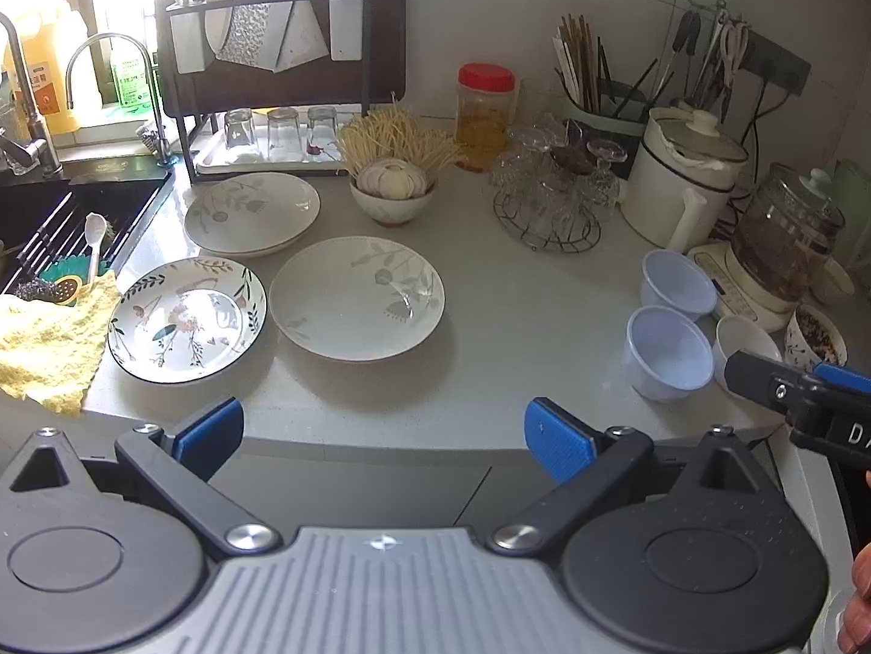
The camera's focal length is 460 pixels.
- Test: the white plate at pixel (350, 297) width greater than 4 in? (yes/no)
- Yes
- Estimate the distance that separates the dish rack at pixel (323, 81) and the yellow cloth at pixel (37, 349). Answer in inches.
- 21.7 in
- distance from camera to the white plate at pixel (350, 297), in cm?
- 52.1 cm
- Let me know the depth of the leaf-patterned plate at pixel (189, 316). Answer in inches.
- 19.1 in
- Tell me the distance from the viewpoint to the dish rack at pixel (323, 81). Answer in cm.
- 63.3 cm
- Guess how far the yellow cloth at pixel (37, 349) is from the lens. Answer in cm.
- 43.3 cm
